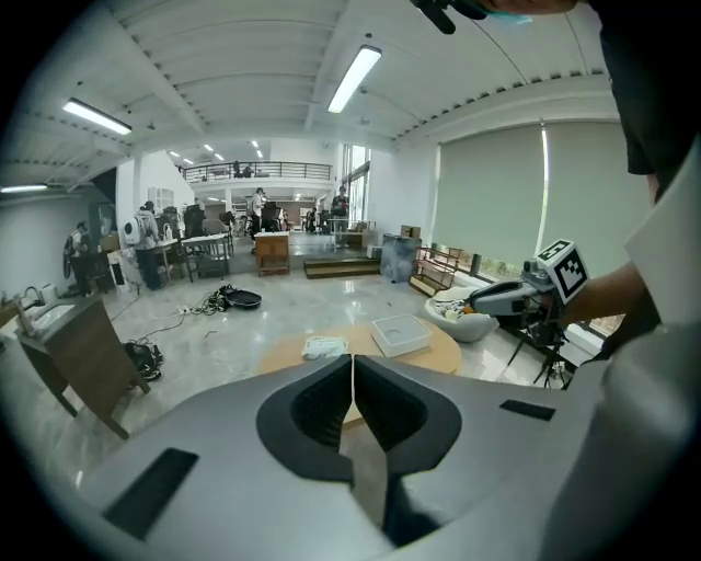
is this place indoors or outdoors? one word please indoors
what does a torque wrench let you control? how tightly a bolt or nut is turned
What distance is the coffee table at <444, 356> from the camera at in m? 0.73 metres
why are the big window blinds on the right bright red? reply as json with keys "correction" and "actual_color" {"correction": "the blinds aren't red", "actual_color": "grayish green"}
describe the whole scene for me it's a big, bright indoor space with a shiny floor, white ceiling and long strip lights, seen past a gripper's closed dark jaws. a low round table with a white box on it sits just ahead, and someone on the right is holding a device with a black and white marker on it. further back, several people are standing around desks and tables, with a railed upper level behind them.
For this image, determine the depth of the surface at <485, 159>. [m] 1.65 metres
